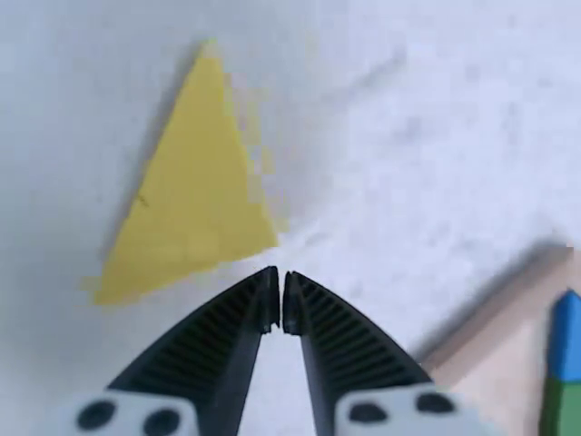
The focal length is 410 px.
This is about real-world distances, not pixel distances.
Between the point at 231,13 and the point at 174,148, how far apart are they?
4.4 centimetres

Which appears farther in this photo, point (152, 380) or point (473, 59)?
point (473, 59)

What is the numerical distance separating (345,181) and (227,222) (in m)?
0.042

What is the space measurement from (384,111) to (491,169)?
3.9 centimetres

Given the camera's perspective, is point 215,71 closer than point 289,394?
Yes

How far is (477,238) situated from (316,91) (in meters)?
0.072

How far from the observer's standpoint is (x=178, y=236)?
138mm

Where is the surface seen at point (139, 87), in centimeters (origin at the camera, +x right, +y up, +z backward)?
(-5.0, 4.1, -12.8)

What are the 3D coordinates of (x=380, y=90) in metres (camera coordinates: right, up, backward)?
(0.025, 0.040, -0.127)

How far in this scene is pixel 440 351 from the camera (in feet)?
0.475

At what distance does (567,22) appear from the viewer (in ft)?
0.398

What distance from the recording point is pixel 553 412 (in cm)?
14.4

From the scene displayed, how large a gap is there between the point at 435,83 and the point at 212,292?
10.0cm

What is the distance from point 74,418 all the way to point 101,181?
84 millimetres

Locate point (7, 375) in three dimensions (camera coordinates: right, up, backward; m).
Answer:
(-0.109, -0.058, -0.151)

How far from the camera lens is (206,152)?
0.433 ft

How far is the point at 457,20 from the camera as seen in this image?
0.400 feet

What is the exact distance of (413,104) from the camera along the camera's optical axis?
0.418 ft

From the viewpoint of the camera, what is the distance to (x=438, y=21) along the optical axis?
122mm

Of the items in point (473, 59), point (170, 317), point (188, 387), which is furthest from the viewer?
point (170, 317)

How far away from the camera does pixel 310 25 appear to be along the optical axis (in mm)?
123

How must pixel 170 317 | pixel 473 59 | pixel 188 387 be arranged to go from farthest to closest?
pixel 170 317 > pixel 473 59 > pixel 188 387

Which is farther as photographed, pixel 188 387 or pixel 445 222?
pixel 445 222
